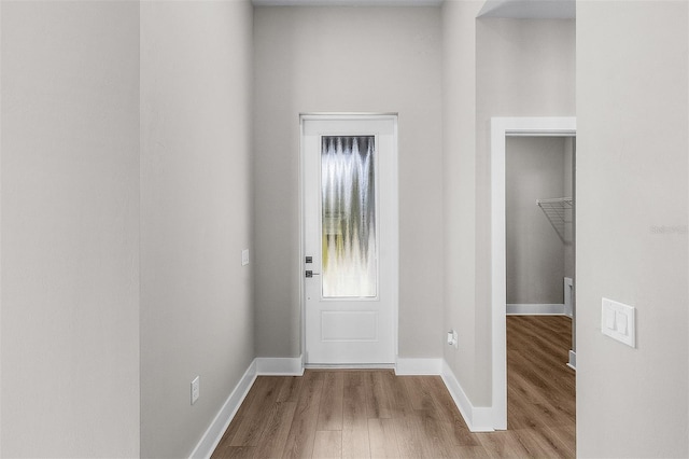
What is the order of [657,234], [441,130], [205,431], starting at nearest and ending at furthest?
[657,234]
[205,431]
[441,130]

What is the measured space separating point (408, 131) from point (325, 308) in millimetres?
1640

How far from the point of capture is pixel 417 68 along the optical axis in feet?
11.3

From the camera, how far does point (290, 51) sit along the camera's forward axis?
11.3 ft

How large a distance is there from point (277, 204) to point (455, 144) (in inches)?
58.4

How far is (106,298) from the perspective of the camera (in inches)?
40.0

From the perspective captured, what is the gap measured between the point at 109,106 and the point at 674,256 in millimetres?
1419

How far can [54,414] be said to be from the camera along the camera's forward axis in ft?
2.91

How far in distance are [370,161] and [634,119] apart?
8.37 ft

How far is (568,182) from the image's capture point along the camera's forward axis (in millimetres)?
5523

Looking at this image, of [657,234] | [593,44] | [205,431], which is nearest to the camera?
[657,234]

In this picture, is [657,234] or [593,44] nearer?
[657,234]

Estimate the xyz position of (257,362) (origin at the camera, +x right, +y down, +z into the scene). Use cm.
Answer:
(-72, 110, 348)

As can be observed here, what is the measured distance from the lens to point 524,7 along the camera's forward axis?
2.44 metres

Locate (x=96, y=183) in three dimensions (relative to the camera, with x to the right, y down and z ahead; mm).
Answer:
(-596, -110, 1008)

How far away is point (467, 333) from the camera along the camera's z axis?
8.91 ft

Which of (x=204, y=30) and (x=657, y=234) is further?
(x=204, y=30)

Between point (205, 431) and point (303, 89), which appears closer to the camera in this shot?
point (205, 431)

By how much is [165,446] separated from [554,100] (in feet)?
9.15

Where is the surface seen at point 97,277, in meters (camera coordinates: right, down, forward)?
(-0.59, 0.11, 1.00)

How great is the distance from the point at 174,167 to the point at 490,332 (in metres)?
2.01

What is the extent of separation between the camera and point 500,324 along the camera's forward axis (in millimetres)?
2561

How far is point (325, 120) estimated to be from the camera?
356 centimetres
